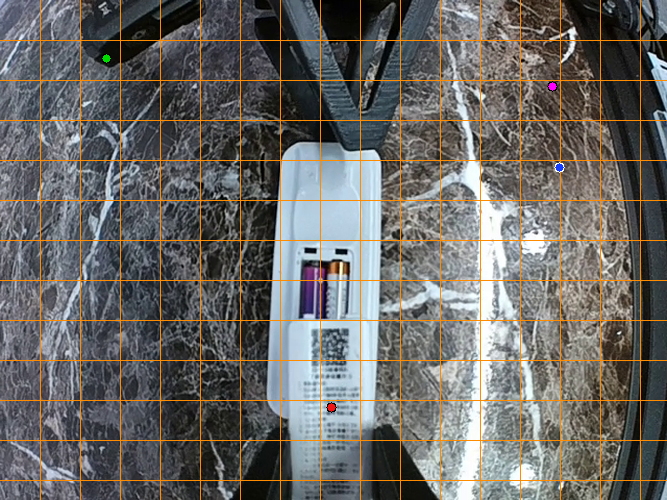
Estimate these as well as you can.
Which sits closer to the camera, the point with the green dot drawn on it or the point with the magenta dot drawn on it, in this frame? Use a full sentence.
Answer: In the comparison between the point with the green dot drawn on it and the point with the magenta dot drawn on it, the closer to the camera is the point with the green dot drawn on it.
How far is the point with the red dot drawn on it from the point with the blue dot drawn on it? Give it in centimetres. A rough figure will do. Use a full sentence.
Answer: The segment joining the point with the red dot drawn on it and the point with the blue dot drawn on it has a length of 19 cm.
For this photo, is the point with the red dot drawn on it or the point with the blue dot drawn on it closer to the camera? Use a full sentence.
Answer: Between the point with the blue dot drawn on it and the point with the red dot drawn on it, the nearer to the camera turns out to be the point with the red dot drawn on it.
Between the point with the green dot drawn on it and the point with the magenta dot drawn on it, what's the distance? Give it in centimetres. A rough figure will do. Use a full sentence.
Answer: Straight-line distance, the point with the green dot drawn on it to the point with the magenta dot drawn on it: 26 cm.
